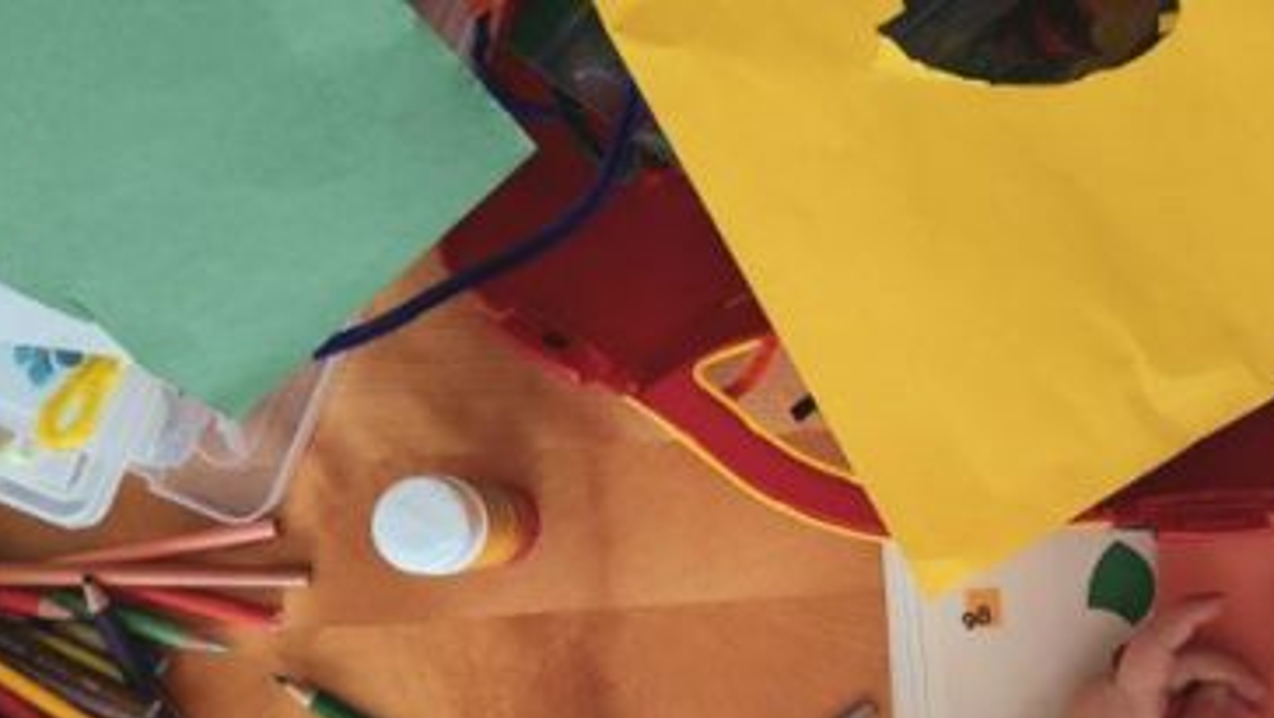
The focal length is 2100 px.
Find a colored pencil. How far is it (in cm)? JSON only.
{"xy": [117, 576], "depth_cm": 77.1}
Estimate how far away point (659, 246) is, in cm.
72.0
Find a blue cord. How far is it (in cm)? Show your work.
Location: (512, 250)
Endpoints: (316, 359), (645, 117)
Size in the image = √((645 - 316)² + (359 - 117)²) = 408 px
Real size ≈ 13.4 cm
Depth = focal length × real size / size in the image = 2100 × 13.4 / 408 = 69.0 cm
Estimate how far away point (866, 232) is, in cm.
58.8
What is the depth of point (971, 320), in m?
0.59
